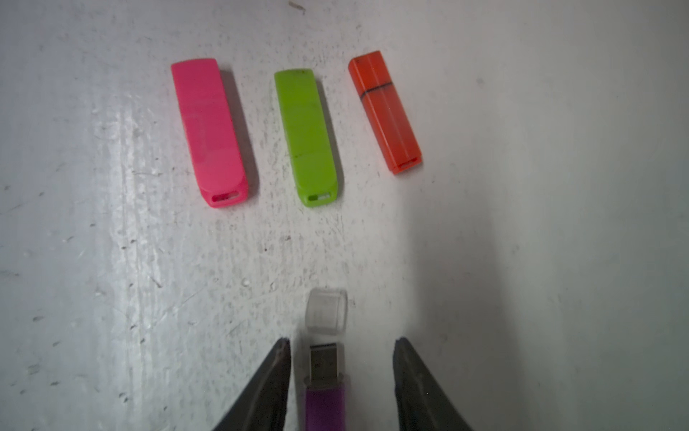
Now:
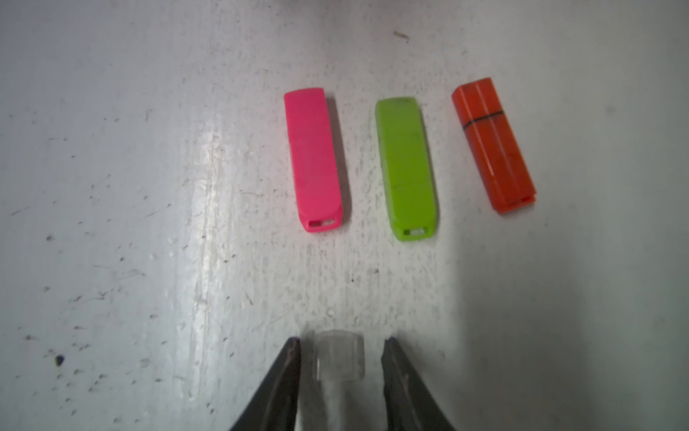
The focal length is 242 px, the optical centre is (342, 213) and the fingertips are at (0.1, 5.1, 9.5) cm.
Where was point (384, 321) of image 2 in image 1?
[298, 282]
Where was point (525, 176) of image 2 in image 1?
[412, 140]
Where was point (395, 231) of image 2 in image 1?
[302, 199]
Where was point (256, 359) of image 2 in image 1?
[172, 340]
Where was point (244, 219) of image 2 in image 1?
[141, 202]
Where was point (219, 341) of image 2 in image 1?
[126, 330]
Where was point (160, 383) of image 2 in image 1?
[57, 386]
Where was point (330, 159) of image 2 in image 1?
[229, 133]
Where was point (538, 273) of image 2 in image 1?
[426, 221]
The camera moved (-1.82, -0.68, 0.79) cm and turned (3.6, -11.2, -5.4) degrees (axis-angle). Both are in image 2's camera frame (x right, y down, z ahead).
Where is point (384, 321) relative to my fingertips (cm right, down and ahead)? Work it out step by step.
Same point in image 1: (298, 282)
Lens distortion: small
Without the rotation = (298, 282) rotated by (-3.6, 11.2, 5.4) degrees = (338, 295)
Shift in x = 338 - 384 = -46 px
Pixels from centre = 338 - 342 = -4 px
Depth = (focal length * move right - pixels from centre * move ahead) / shift = (242 * (-1.82) - (-4) * 0.79) / (-46) = (-440.44 - (-3.16)) / (-46) = -437.28 / (-46) = 9.5 cm
Right of the camera ~ 1.7 cm
Down from the camera ~ 3.9 cm
Offset = (right, down, depth) - fingertips = (1.7, 3.9, 9.5) - (0.1, 5.1, 9.5) = (1.6, -1.2, 0.0) cm
Between the fingers? maybe
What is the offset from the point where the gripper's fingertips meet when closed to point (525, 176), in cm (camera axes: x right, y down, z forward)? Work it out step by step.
Same point in image 1: (412, 140)
Lens distortion: small
Without the rotation = (412, 140) rotated by (-3.6, 11.2, 5.4) degrees = (472, 161)
Shift in x = 472 - 525 = -53 px
Pixels from centre = 472 - 342 = 130 px
Depth = (focal length * move right - pixels from centre * move ahead) / shift = (242 * (-1.82) - 130 * 0.79) / (-53) = (-440.44 - 102.7) / (-53) = -543.14 / (-53) = 10.2 cm
Right of the camera ~ 7.8 cm
Down from the camera ~ -1.4 cm
Offset = (right, down, depth) - fingertips = (7.8, -1.4, 10.2) - (0.1, 5.1, 9.5) = (7.7, -6.5, 0.7) cm
Between the fingers? no
